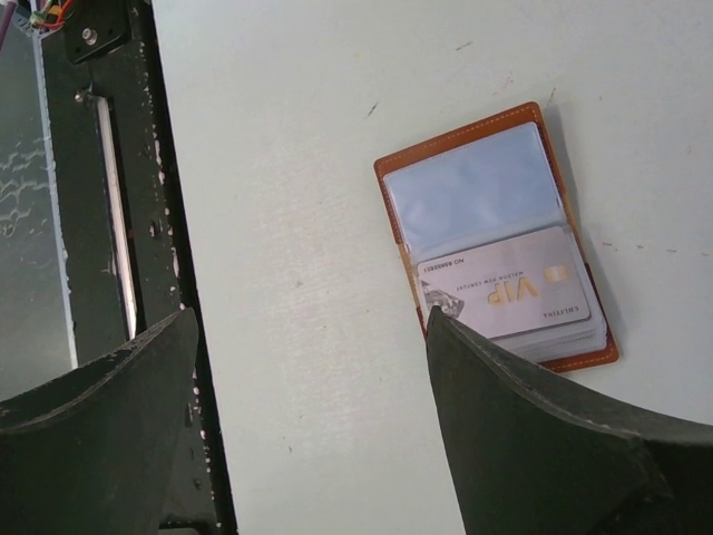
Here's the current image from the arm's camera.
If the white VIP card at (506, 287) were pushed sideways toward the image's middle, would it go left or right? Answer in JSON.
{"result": "left"}
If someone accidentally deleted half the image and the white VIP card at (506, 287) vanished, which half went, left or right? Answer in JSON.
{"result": "right"}
